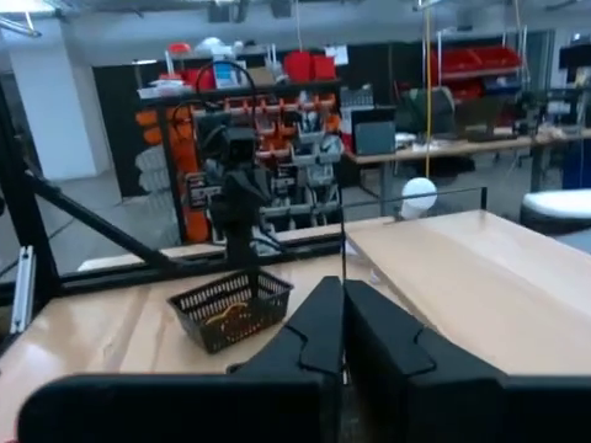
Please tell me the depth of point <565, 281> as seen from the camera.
32.6 cm
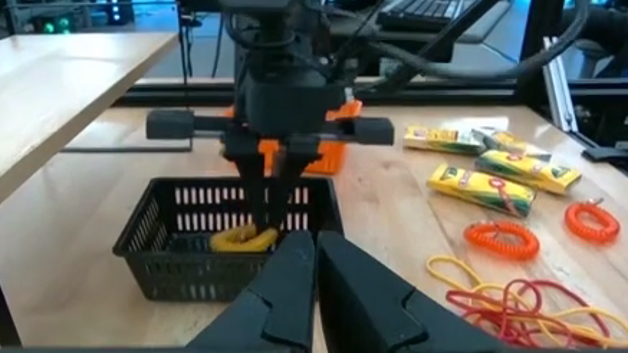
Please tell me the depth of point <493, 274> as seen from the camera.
38.6 cm
